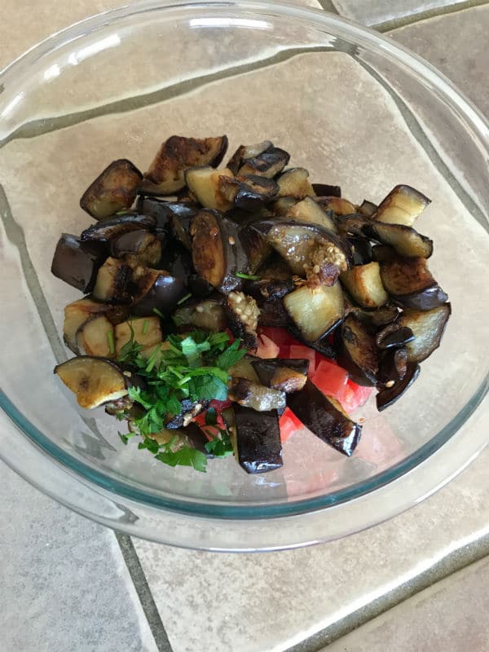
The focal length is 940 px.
Taking its longest dimension, the eggplant piece with purple skin at x=307, y=247 measures about 0.042 m.
The length of the eggplant skin at x=181, y=161 is about 0.044 m.
Measured across, the diced tomato at x=330, y=379 comes to 0.014 m.
Width-wise, the eggplant skin at x=181, y=161 comes in at 0.023 m.
Seen from the camera, the food pile in bowl lies at a depth of 0.370 m.
